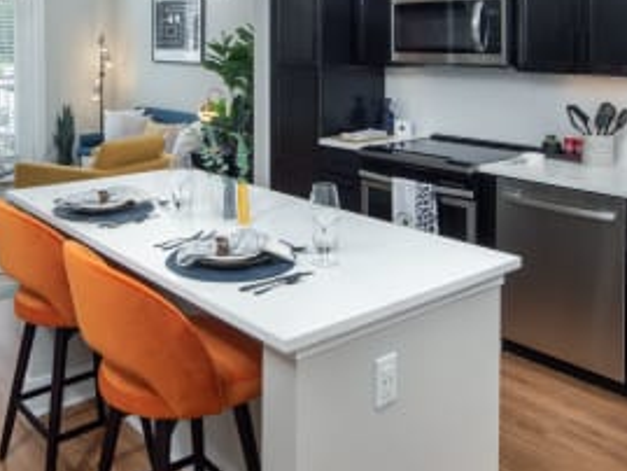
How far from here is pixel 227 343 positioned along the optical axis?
219 centimetres

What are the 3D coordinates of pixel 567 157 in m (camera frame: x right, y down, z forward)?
(1.26, -0.39, 4.27)

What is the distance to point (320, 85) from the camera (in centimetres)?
498

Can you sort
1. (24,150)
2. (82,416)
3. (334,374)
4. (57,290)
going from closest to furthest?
1. (334,374)
2. (57,290)
3. (82,416)
4. (24,150)

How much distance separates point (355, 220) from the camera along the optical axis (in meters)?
2.82

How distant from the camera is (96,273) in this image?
6.43 feet

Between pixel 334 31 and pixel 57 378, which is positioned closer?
pixel 57 378

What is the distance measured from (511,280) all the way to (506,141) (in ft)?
3.16

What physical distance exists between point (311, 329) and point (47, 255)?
43.5 inches

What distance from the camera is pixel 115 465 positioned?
297 cm

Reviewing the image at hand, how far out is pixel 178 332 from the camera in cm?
188

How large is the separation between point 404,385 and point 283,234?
746 mm

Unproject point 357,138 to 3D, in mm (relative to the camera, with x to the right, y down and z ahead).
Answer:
(256, -567, 4955)

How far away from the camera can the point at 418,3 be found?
15.1 feet

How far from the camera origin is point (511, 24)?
4181mm

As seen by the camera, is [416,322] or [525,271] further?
[525,271]

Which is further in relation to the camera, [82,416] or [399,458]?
[82,416]

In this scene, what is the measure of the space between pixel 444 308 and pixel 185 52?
6.40 meters

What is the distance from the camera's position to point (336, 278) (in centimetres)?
216

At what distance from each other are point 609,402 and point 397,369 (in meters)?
1.90

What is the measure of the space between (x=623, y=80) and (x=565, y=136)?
1.37ft

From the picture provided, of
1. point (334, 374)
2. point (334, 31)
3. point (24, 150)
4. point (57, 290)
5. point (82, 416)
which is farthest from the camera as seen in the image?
point (24, 150)

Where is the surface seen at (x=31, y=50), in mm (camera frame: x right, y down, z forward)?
(-2945, -1931, 8609)
